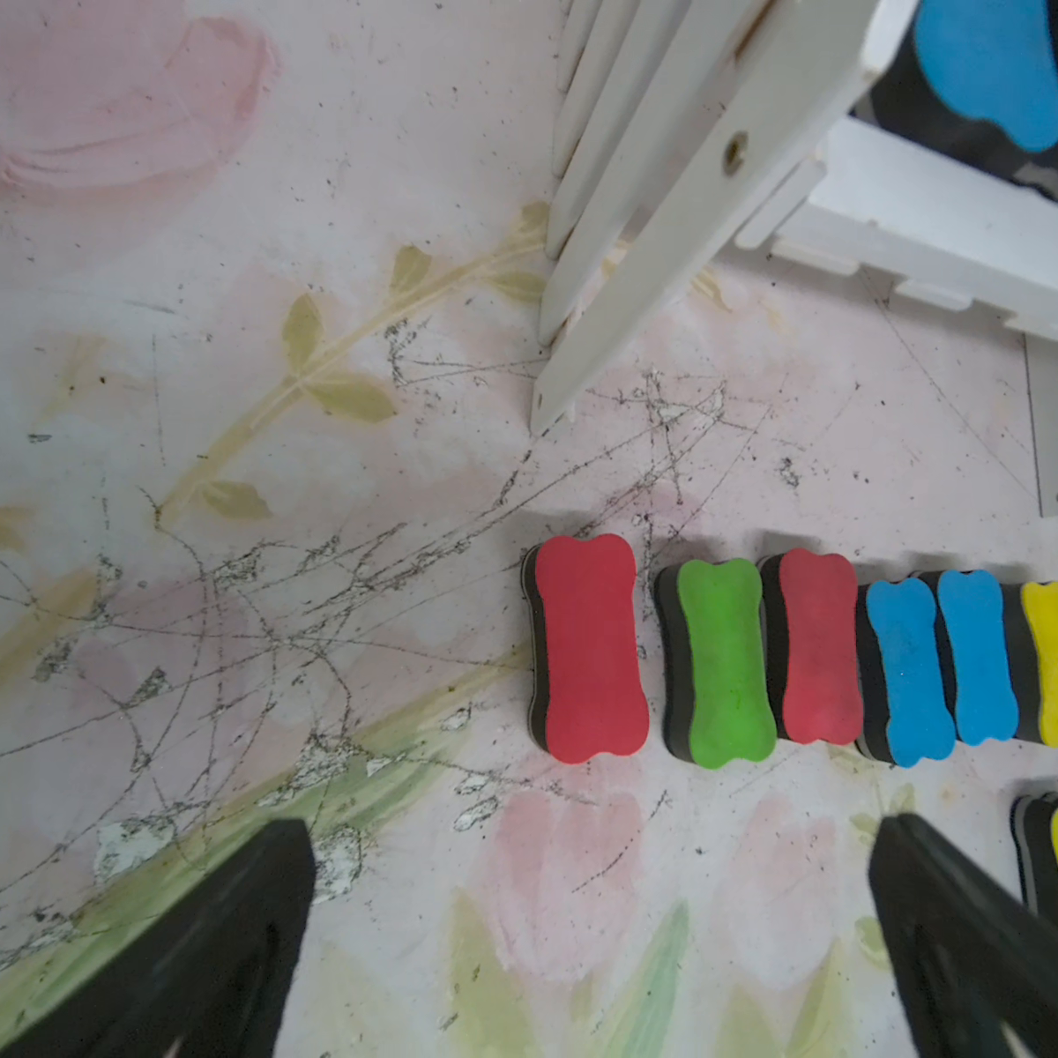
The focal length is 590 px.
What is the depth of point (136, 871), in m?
0.169
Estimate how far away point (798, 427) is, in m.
0.276
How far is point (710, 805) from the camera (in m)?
0.232
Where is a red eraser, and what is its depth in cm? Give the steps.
Pixel: (588, 645)
Edge pixels: (536, 652), (636, 646)
Apparent size = sqrt((636 - 536)**2 + (652 - 646)**2) = 100 px
Physical size ~ 3.5 cm
Distance = focal length * physical size / apparent size = 590 * 3.5 / 100 = 20.6 cm
